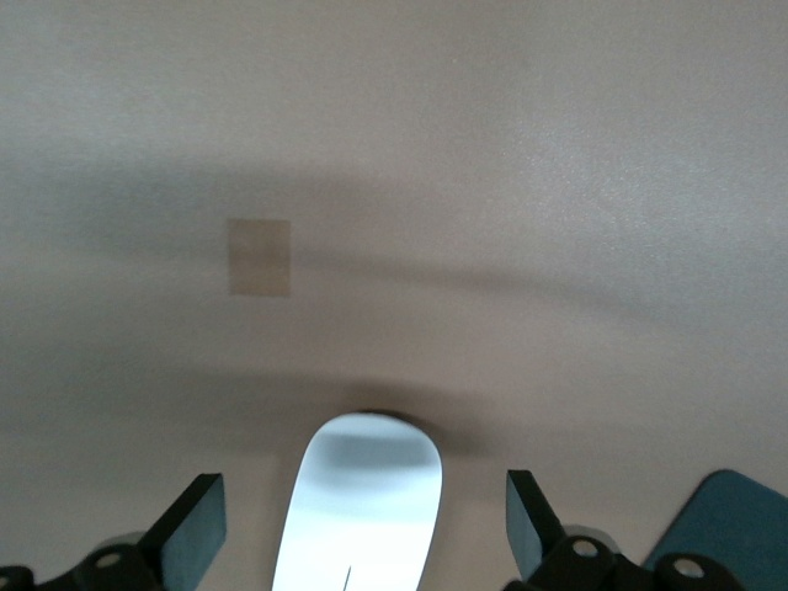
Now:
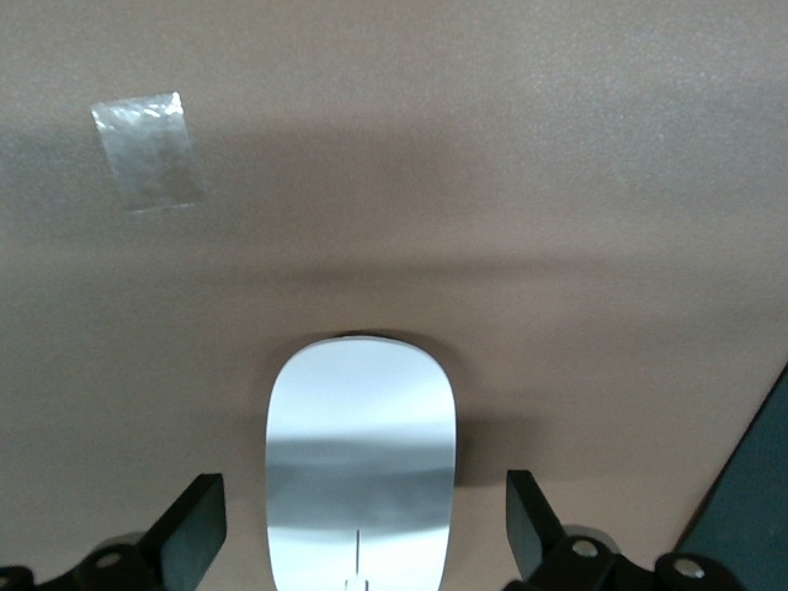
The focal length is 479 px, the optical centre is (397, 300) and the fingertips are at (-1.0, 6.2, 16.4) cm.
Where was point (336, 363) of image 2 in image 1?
[357, 430]
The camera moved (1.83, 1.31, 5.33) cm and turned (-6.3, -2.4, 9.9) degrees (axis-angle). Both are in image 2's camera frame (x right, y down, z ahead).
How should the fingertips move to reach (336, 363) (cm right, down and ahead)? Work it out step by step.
Match in image 1: (357, 430)
Lens distortion: small
Without the rotation = (357, 430) rotated by (6.3, 2.4, -9.9) degrees = (396, 378)
Parallax in x = 396 − 336 = 60 px
Pixels from centre = 396 − 397 = -1 px
Depth = (focal length × move right − pixels from centre × move ahead) ÷ parallax = (479 × 1.83 − (-1) × 5.33) ÷ 60 = (876.57 − (-5.33)) ÷ 60 = 881.9 ÷ 60 = 14.7 cm
Right of the camera = (x − centre x) × depth ÷ focal length = (336 − 397) × 14.7 ÷ 479 = -1.9 cm
Down from the camera = (y − centre y) × depth ÷ focal length = (363 − 300) × 14.7 ÷ 479 = 1.9 cm
From the fingertips = (right, down, depth) − fingertips = (-1.9, 1.9, 14.7) − (-1.0, 6.2, 16.4) = (-0.9, -4.3, -1.7) cm
Between the fingers? no
